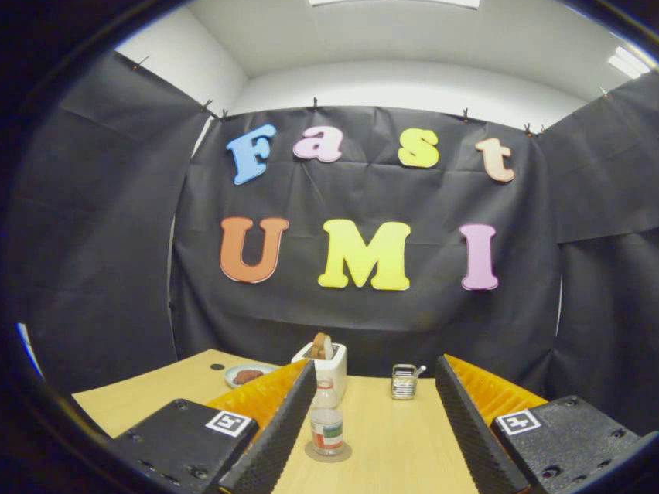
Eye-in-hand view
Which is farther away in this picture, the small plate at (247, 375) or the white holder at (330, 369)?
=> the small plate
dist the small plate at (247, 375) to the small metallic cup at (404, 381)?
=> ~51 centimetres
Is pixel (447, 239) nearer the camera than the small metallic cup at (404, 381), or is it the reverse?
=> the small metallic cup at (404, 381)
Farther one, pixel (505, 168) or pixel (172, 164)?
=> pixel (172, 164)
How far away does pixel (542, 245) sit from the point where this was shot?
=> ~81 centimetres
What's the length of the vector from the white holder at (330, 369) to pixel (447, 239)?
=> ~70 centimetres
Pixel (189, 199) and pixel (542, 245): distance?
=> ~173 centimetres
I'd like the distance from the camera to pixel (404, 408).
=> ~53 centimetres
